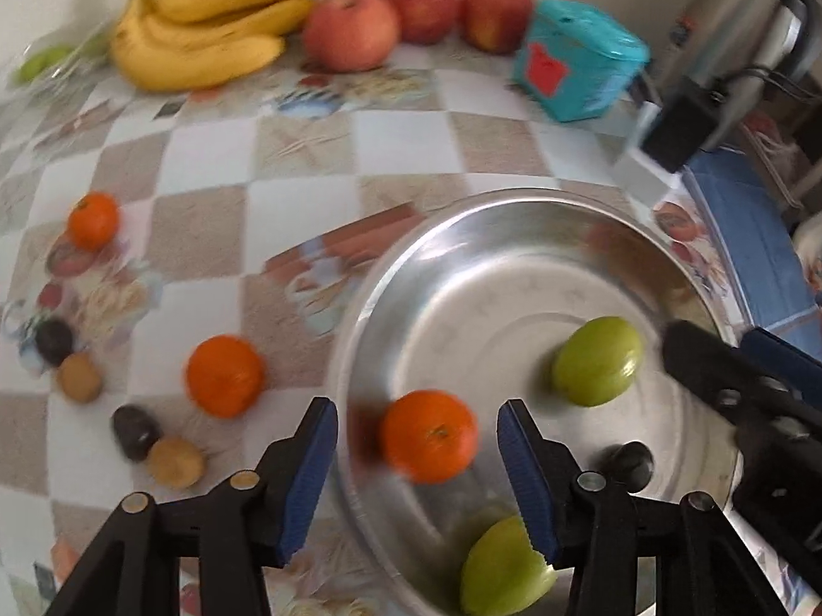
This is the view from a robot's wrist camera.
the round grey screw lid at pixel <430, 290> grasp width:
not visible
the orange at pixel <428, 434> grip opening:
3.9 centimetres
